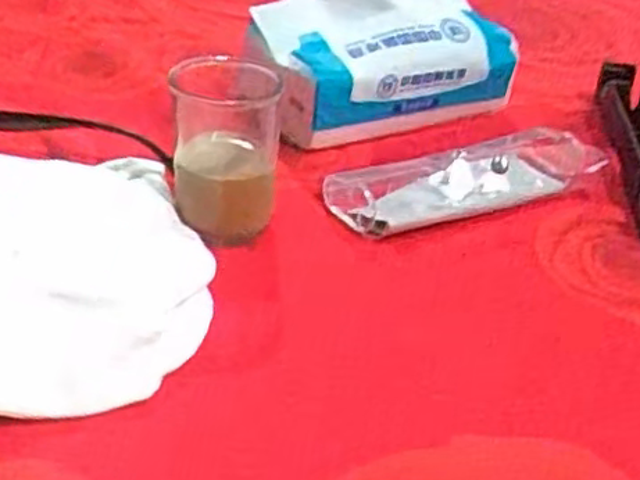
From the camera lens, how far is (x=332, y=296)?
395 millimetres

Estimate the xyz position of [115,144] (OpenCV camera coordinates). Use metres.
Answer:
(-0.112, -0.052, 0.477)

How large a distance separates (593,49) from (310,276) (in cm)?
38.9

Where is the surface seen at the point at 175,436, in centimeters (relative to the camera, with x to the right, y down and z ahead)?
(-5.4, 7.4, 32.3)

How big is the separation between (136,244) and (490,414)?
0.545ft

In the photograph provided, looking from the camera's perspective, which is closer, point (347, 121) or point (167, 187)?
point (167, 187)

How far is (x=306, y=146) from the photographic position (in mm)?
502

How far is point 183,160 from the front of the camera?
1.351ft

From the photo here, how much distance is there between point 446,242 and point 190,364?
15.1 centimetres

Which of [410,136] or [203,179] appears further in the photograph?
[410,136]

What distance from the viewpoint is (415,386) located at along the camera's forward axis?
1.128ft

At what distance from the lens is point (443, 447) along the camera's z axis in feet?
1.05

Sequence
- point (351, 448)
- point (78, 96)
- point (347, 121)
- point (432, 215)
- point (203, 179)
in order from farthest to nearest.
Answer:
point (78, 96) → point (347, 121) → point (432, 215) → point (203, 179) → point (351, 448)

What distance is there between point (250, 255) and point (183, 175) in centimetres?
5.1

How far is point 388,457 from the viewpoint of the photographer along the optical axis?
316 mm

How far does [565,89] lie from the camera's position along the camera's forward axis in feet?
1.98

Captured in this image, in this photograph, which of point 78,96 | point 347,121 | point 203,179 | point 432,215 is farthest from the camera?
point 78,96

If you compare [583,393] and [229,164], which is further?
[229,164]

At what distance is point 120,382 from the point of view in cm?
33.2

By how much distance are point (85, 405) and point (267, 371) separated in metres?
0.07

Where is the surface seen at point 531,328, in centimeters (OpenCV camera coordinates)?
(9.4, 3.9, 37.8)

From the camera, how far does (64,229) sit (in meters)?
0.38

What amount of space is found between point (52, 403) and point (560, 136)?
0.32m
